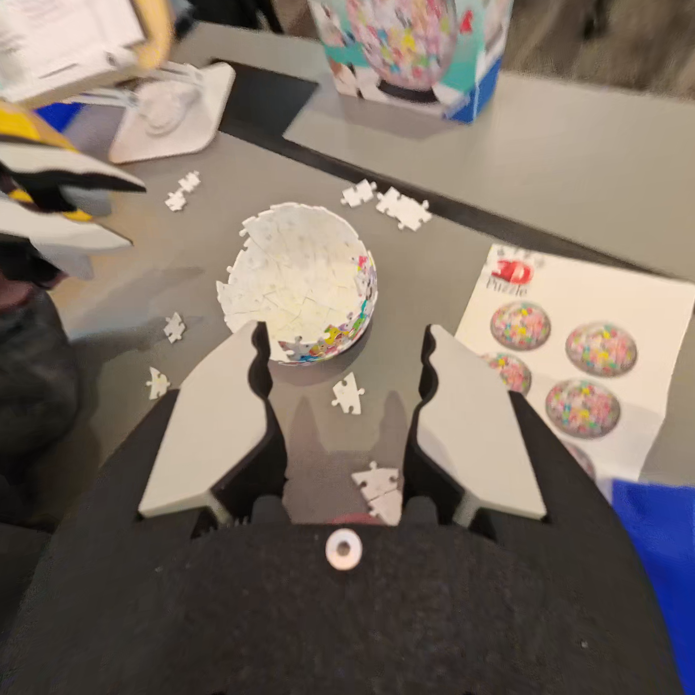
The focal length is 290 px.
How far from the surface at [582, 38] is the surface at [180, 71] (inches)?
Close to 54.9 inches.
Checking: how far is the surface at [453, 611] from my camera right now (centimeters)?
4.3 centimeters or so.
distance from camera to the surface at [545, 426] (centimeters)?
7.7 centimeters, roughly.
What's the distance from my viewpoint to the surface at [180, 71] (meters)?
0.419 meters or so.
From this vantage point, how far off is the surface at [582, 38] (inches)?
It's roughly 40.1 inches from the lens.
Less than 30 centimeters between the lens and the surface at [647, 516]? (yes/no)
yes
